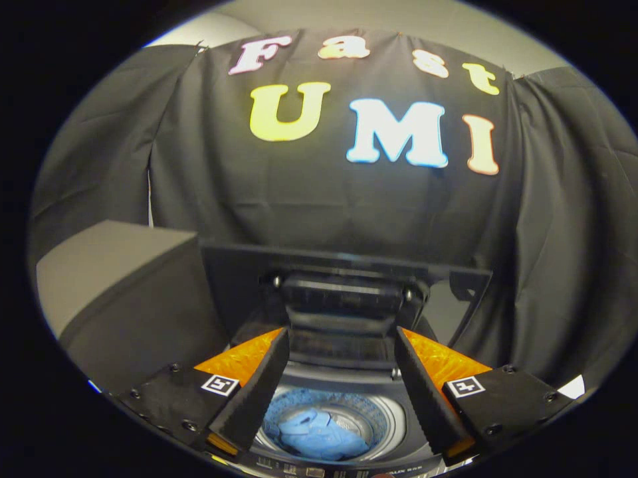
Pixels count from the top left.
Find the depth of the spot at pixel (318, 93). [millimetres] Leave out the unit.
655
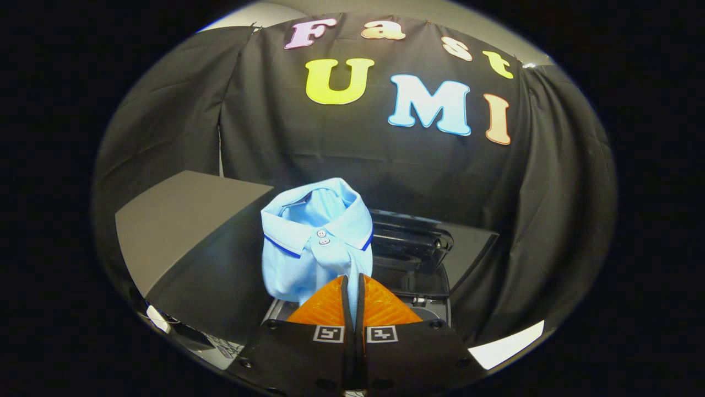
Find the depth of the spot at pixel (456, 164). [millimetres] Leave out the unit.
667
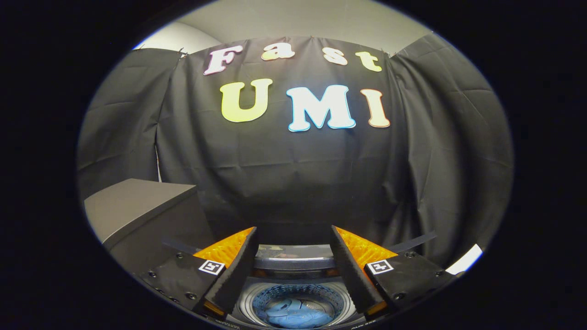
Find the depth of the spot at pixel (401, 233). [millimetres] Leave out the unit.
695
